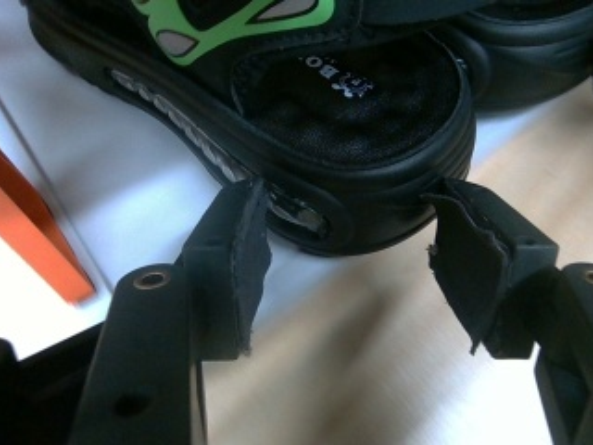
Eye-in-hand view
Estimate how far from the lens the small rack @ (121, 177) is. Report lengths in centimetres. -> 13.6
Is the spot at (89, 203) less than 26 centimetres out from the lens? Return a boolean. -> True
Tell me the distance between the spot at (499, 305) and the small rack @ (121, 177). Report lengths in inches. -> 4.7
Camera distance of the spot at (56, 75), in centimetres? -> 15.7
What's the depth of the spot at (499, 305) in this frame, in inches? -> 2.8
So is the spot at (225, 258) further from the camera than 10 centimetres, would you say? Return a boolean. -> False
